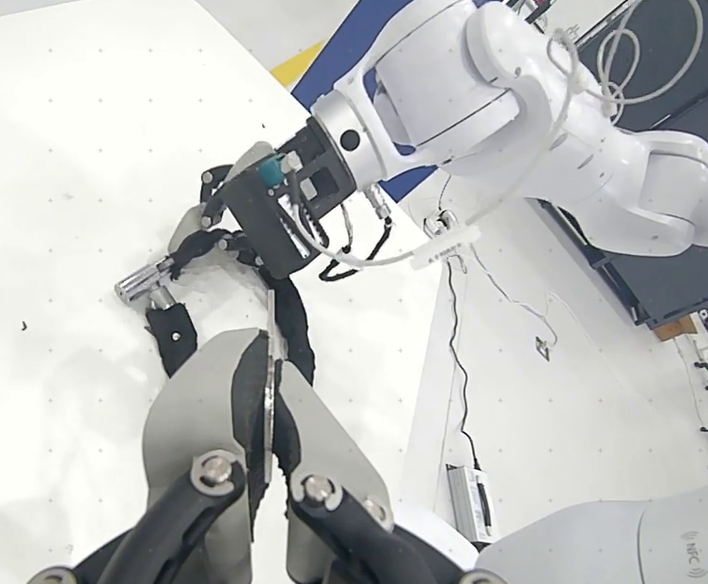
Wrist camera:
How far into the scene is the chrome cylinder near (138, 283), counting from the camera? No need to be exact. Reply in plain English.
The distance from the camera to the chrome cylinder near (138, 283) is 340mm.

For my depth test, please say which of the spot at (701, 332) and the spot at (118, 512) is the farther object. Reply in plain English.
Between the spot at (701, 332) and the spot at (118, 512), the one lying at greater depth is the spot at (701, 332).

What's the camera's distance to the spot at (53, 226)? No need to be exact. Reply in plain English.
The photo places the spot at (53, 226) at a depth of 332mm.

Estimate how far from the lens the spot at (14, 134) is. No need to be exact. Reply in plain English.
Along the camera's viewing axis, the spot at (14, 134) is 353mm out.

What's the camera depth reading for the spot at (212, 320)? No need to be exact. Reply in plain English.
The distance from the camera to the spot at (212, 320) is 396mm.

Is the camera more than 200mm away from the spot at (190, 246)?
Yep

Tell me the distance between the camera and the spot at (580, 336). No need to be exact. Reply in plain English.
Measured from the camera, the spot at (580, 336) is 3365mm away.

